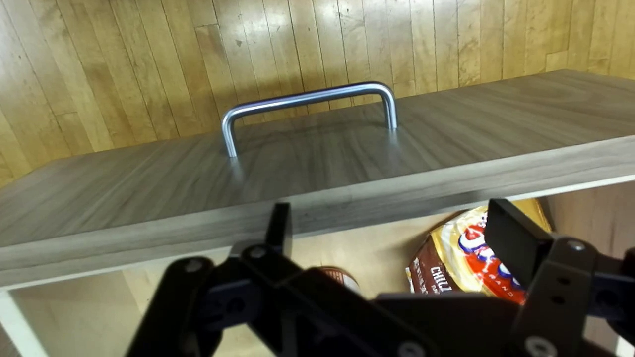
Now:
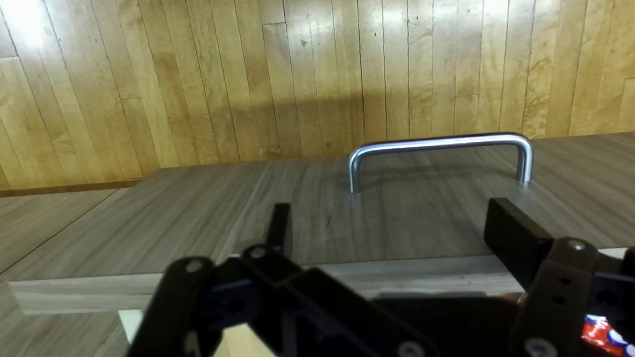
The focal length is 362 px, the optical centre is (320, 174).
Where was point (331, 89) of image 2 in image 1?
[272, 86]
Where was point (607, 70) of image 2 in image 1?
[529, 46]
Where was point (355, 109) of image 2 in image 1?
hidden
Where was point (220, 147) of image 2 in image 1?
hidden
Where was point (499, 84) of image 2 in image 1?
[433, 68]
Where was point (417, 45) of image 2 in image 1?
[351, 36]
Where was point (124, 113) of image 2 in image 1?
[60, 130]
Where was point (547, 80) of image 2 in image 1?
[476, 60]
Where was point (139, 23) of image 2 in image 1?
[65, 35]
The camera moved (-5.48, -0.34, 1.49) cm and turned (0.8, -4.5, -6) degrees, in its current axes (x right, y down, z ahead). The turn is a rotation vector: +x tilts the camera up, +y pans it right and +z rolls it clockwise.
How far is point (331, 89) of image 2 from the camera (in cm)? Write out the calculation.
Match in image 1: (272, 86)
Lens distortion: small
With the camera's turn undone = (272, 86) rotated by (-0.8, 4.5, 6) degrees = (310, 89)
Parallax in x = 310 − 331 = -21 px
Pixels from centre = 310 − 320 = -10 px
Depth = (focal length × move right − pixels from centre × move ahead) ÷ parallax = (362 × (-5.48) − (-10) × 1.49) ÷ (-21) = (-1983.76 − (-14.9)) ÷ (-21) = -1968.86 ÷ (-21) = 93.8 cm
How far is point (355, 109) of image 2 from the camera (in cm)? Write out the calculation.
Match in image 1: hidden, so can't triangulate
Depth ≈ 94.5 cm
